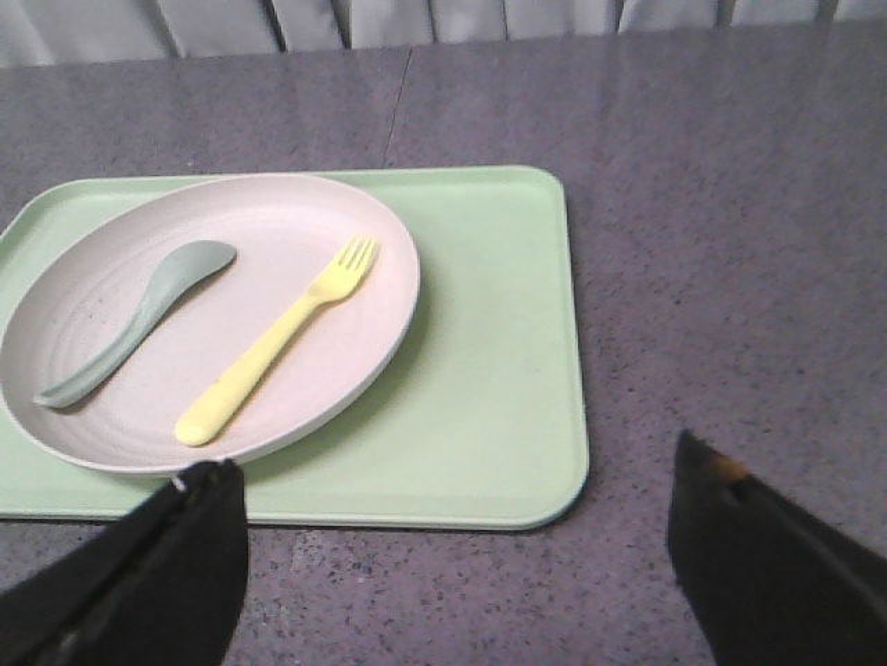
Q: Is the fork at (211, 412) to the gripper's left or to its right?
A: left
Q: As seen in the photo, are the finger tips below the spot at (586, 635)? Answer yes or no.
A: No
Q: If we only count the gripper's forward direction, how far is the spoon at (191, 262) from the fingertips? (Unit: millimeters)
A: 303
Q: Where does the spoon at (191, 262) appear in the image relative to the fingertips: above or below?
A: Above
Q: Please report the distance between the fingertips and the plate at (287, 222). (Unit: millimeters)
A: 361
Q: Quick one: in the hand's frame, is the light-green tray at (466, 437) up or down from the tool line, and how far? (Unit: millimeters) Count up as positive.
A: -97
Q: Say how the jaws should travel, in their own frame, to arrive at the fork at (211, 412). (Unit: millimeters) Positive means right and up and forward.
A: -118, -93, 203
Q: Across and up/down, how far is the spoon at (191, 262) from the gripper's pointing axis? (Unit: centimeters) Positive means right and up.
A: -15.6, -4.5
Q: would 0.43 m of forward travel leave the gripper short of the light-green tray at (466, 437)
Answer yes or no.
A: No
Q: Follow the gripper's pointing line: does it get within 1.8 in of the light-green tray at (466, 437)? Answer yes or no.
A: No
